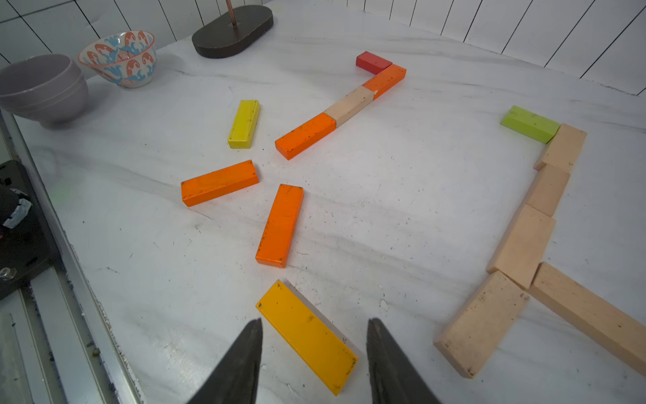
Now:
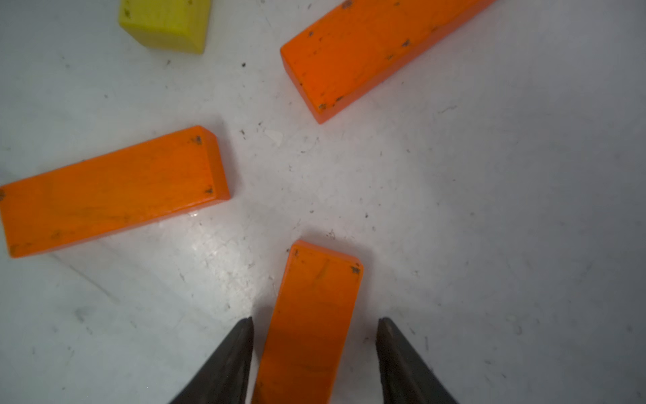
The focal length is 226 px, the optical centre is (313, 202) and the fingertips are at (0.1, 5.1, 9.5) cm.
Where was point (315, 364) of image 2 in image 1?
[287, 214]
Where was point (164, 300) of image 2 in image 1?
[232, 216]
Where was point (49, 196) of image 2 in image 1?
[200, 181]
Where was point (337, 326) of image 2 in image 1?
[295, 203]
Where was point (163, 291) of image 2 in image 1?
[232, 213]
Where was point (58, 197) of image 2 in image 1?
[203, 181]
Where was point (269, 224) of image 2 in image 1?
[272, 187]
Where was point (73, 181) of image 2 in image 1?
[209, 177]
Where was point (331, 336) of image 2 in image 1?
[293, 206]
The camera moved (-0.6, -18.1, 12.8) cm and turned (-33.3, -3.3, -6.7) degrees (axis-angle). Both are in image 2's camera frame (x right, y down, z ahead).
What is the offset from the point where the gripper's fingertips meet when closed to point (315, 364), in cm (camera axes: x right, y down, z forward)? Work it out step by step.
Match in image 1: (287, 214)
Lens distortion: small
Without the rotation = (287, 214) rotated by (33.3, 3.3, 6.7) degrees = (305, 68)
Shift in y = 68 - 364 = -296 px
Pixels from centre = 68 - 202 = -134 px
Depth = (focal length * move down - pixels from centre * move ahead) / shift = (226 * (-18.1) - (-134) * 12.8) / (-296) = (-4090.6 - (-1715.2)) / (-296) = -2375.4 / (-296) = 8.0 cm
Right of the camera: about 0.1 cm
Down from the camera: about 5.4 cm
From the fingertips = (right, down, depth) - fingertips = (0.1, 5.4, 8.0) - (0.1, 5.1, 9.5) = (0.0, 0.3, -1.5) cm
Is that point where the fingertips would close? yes
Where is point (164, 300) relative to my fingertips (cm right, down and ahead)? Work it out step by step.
Match in image 1: (232, 216)
Lens distortion: small
Without the rotation = (232, 216) rotated by (33.3, 3.3, 6.7) degrees = (242, 63)
Shift in y = 63 - 300 = -237 px
Pixels from centre = 63 - 202 = -139 px
Depth = (focal length * move down - pixels from centre * move ahead) / shift = (226 * (-18.1) - (-139) * 12.8) / (-237) = (-4090.6 - (-1779.2)) / (-237) = -2311.4 / (-237) = 9.8 cm
Right of the camera: about -6.5 cm
Down from the camera: about 4.0 cm
From the fingertips = (right, down, depth) - fingertips = (-6.5, 4.0, 9.8) - (0.1, 5.1, 9.5) = (-6.6, -1.1, 0.3) cm
Is that point where the fingertips would close? no
